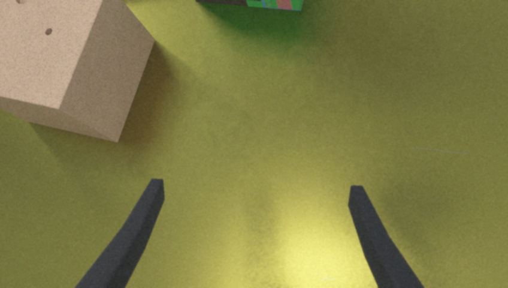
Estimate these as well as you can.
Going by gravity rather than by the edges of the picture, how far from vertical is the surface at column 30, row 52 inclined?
90°
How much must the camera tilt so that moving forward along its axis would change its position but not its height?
69°
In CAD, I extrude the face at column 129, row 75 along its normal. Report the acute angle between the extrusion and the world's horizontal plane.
0°
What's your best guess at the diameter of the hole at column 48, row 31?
0.6cm
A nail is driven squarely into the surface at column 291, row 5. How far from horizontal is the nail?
0°
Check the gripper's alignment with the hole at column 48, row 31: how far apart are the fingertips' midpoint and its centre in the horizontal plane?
21.2cm
